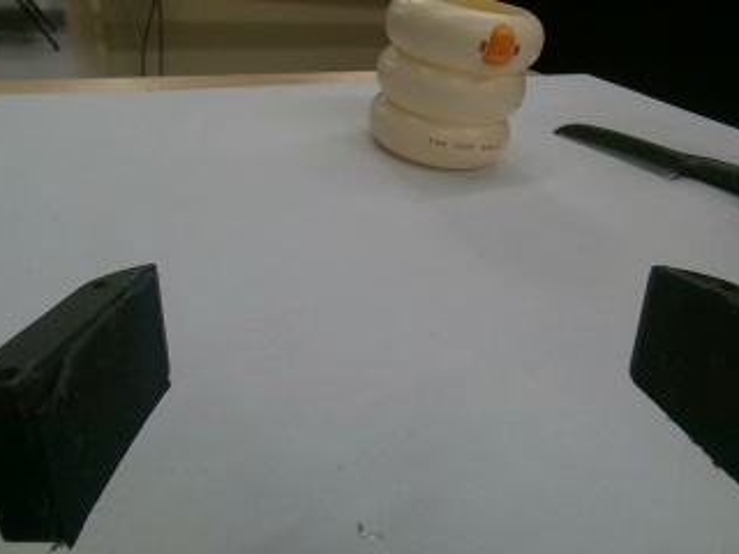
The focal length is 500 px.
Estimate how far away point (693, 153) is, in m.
0.472
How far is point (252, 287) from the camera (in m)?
0.215
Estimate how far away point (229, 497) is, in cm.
13.8
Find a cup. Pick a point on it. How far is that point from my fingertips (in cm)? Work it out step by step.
Where the fingertips would meet: at (389, 310), depth: about 11.4 cm
Cup: at (451, 79), depth: about 30.8 cm
Ahead = object depth - fingertip depth = 30.8 - 11.4 = 19.4 cm
Right of the fingertips: about 5.5 cm
Down from the fingertips: about -12.9 cm
Total distance = sqrt(ahead^2 + right^2 + down^2) = sqrt(19.4^2 + 5.5^2 + (-12.9)^2) = 23.9 cm
